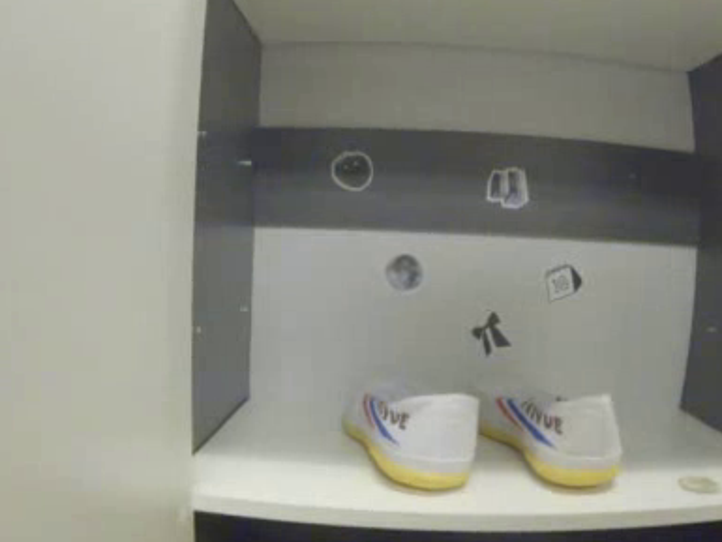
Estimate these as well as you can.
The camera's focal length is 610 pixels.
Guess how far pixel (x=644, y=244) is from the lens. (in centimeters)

63.5 centimeters

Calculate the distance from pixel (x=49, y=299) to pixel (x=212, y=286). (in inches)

11.6 inches

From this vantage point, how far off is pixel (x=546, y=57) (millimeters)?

624 millimeters

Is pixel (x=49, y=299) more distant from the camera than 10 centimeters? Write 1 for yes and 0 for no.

1

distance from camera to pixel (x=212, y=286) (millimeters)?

508 millimeters

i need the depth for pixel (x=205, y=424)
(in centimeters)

50.1 centimeters

